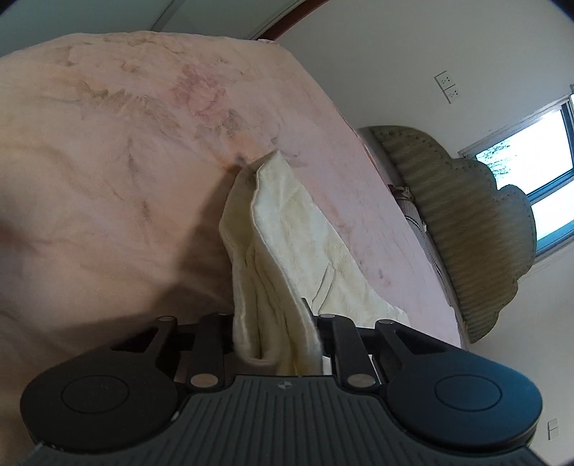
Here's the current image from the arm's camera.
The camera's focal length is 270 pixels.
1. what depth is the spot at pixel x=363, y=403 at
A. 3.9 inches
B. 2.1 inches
B. 2.1 inches
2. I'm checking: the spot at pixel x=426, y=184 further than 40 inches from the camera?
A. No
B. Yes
B. Yes
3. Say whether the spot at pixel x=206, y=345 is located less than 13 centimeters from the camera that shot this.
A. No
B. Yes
B. Yes
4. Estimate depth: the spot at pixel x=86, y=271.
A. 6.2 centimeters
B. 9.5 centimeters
B. 9.5 centimeters
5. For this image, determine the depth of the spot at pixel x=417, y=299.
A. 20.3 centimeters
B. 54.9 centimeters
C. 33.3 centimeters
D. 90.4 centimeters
B. 54.9 centimeters
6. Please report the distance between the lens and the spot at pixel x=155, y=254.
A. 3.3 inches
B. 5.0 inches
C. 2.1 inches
B. 5.0 inches
